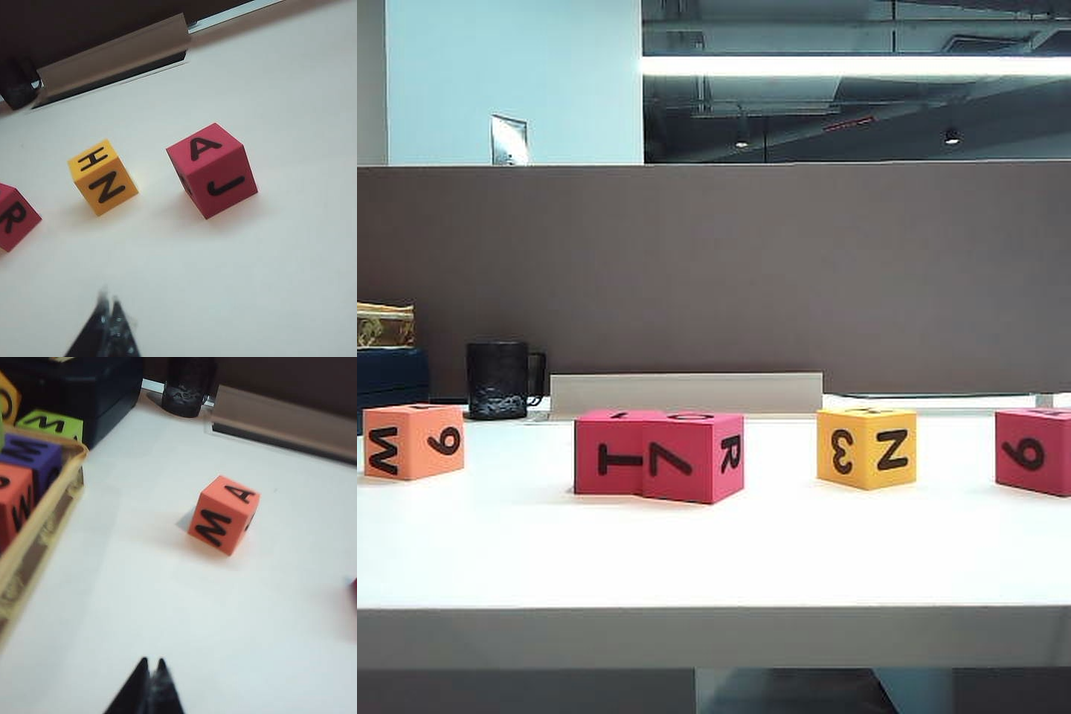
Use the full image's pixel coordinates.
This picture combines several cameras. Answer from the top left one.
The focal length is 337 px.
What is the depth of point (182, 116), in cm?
44.4
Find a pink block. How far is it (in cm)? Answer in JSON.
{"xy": [212, 169], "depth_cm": 26.2}
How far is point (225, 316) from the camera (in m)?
0.215
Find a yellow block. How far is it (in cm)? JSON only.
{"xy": [102, 178], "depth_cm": 33.2}
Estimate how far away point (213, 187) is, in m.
0.270
